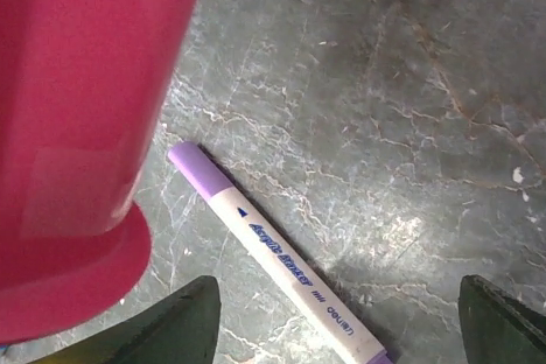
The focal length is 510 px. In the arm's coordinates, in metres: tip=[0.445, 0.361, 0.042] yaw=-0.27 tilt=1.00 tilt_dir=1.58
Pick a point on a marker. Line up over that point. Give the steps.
Marker: pixel (358, 348)
Going straight down, the gripper lands at: (338, 284)
Error right in the picture: about -0.001 m
Error up in the picture: about -0.022 m
Picture right, in the arm's axes = (cos(yaw), sin(yaw)) = (cos(-0.27), sin(-0.27)) = (0.964, -0.267)
Picture up, in the arm's axes = (-sin(yaw), cos(yaw)) = (0.267, 0.964)
Move = error right * picture right + error up * picture up = -0.001 * (0.964, -0.267) + (-0.022) * (0.267, 0.964) = (-0.007, -0.021) m
Goal = tip + move = (0.445, 0.361) + (-0.007, -0.021) = (0.438, 0.340) m
Length of the move = sqrt((-0.007)^2 + (-0.021)^2) = 0.022 m
Already lined up (within 0.02 m)? 0.022 >= 0.02, so no
